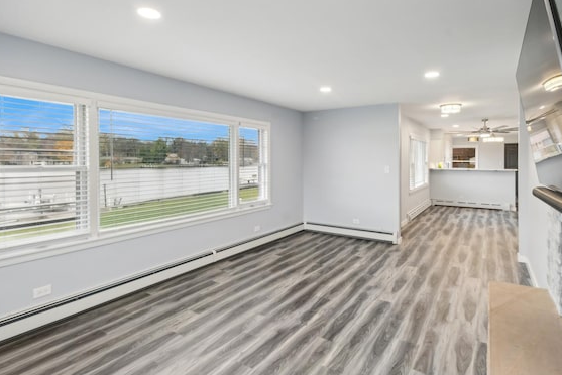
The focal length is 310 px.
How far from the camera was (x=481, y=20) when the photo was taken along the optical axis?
2.16 metres

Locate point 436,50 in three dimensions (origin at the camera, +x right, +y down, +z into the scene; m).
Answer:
(1.45, -1.27, 2.75)

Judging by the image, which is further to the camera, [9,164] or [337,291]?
[337,291]

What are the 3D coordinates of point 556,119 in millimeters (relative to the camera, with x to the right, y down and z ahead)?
(1278, -316, 1352)

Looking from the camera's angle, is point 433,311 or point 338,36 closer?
point 338,36

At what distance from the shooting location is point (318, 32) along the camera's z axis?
244 cm

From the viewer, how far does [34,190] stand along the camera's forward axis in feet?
9.26

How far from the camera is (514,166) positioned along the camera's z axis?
1249 cm

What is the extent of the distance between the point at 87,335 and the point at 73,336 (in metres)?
0.11

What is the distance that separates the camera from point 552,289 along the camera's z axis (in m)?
2.34

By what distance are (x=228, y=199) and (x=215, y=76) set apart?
6.16 feet

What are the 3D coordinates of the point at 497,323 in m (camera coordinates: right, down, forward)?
(1.48, 0.92, 2.04)

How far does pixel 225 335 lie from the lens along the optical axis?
2.67 metres

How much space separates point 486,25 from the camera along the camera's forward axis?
223 centimetres

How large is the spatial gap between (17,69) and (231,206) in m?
2.90

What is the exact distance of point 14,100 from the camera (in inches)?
106

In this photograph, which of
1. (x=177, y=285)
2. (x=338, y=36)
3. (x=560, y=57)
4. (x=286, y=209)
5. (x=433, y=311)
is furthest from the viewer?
(x=286, y=209)

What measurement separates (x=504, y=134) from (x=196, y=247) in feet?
39.0

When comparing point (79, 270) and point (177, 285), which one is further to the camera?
point (177, 285)

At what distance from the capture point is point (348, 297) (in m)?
3.31

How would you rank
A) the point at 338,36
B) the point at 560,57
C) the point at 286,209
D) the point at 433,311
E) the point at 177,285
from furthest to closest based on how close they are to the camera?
the point at 286,209 → the point at 177,285 → the point at 433,311 → the point at 338,36 → the point at 560,57

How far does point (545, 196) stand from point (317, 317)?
2.07 meters

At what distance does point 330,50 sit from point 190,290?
2.97 m
